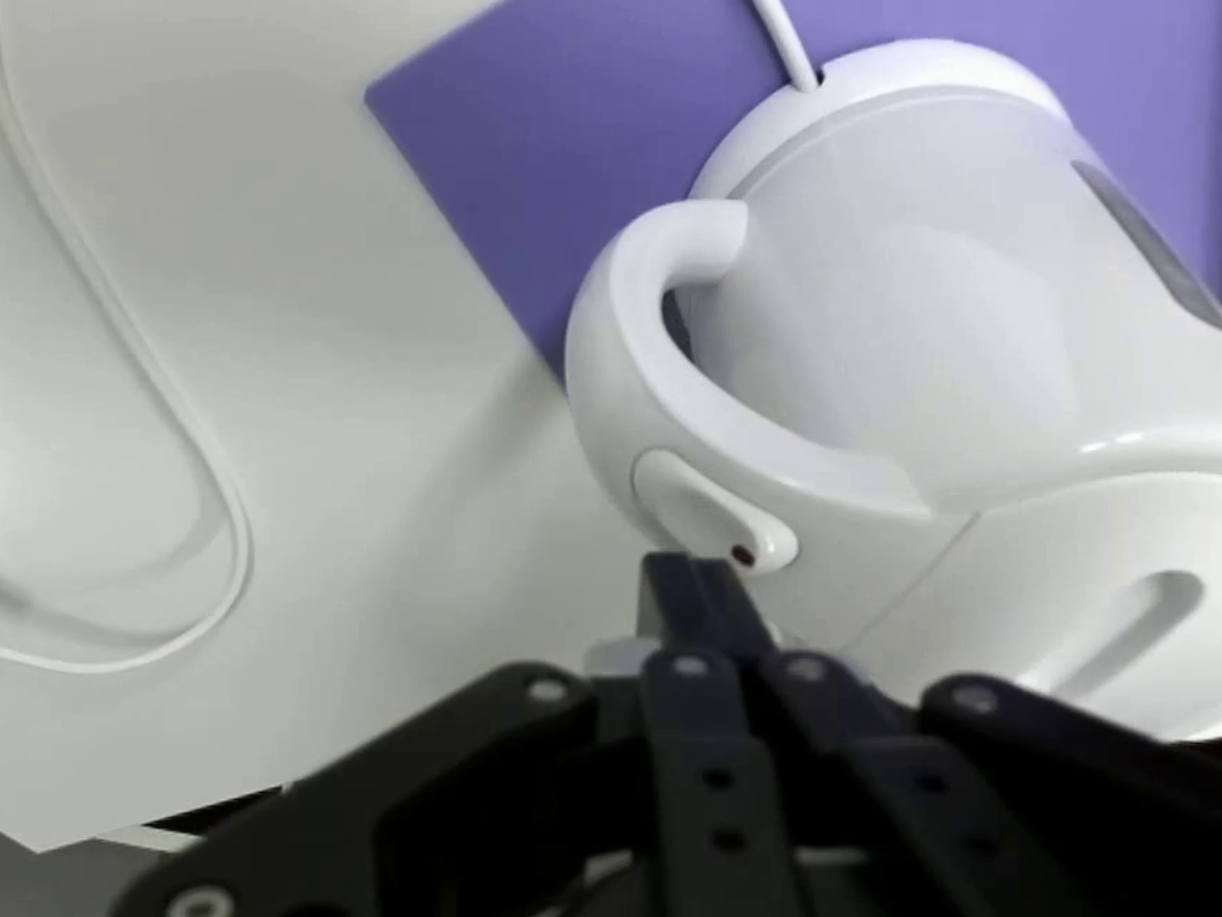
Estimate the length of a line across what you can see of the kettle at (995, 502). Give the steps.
Physical size ≈ 21.1 cm
Edge pixels: (715, 150), (1185, 739)
Apparent size = √((1185 − 715)² + (739 − 150)²) = 754 px
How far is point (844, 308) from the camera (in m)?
0.25
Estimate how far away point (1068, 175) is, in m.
0.26
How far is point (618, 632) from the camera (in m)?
0.52
